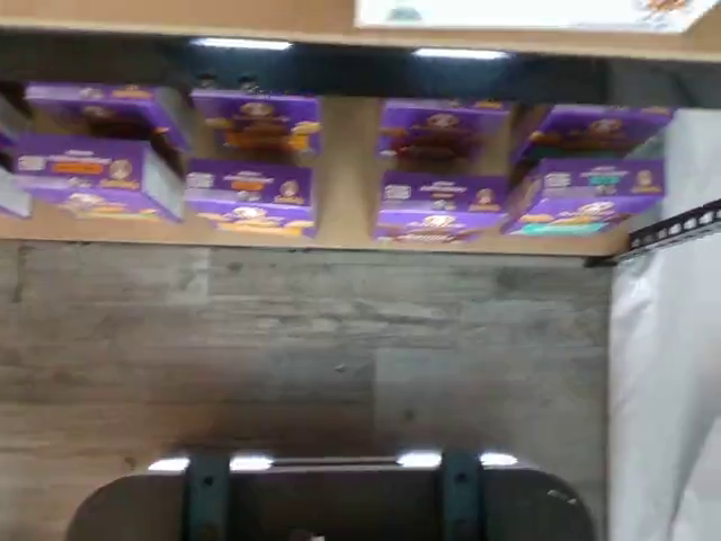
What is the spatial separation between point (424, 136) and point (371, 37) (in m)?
0.559

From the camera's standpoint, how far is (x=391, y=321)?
1002mm

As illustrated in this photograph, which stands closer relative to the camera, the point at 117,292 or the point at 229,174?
the point at 229,174

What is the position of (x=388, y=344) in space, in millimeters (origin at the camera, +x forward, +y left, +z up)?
(998, -27, -91)

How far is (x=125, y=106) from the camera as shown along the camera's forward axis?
757 millimetres

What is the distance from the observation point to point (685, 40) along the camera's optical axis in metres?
0.299

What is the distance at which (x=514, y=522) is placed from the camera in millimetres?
659

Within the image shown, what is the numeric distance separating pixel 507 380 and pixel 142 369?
53.0 cm

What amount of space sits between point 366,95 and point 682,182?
0.753m

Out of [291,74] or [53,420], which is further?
[53,420]

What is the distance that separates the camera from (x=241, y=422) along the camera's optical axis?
979 mm

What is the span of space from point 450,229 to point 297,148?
243 mm

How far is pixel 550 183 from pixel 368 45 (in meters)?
0.493

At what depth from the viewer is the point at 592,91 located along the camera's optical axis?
1.123ft

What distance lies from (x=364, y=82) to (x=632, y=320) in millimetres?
734

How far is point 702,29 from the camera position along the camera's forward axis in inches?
11.77

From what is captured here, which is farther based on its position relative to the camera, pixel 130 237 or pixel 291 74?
pixel 130 237

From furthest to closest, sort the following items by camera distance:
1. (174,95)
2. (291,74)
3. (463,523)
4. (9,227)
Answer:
(9,227) → (174,95) → (463,523) → (291,74)

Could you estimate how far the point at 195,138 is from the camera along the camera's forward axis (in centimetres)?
93.1

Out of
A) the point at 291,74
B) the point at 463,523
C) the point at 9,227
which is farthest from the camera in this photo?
the point at 9,227

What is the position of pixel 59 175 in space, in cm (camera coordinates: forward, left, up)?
(72.6, 33.0, 11.4)

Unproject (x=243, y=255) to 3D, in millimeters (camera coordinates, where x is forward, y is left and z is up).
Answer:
(1001, 186, 40)

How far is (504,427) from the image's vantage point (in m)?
0.996
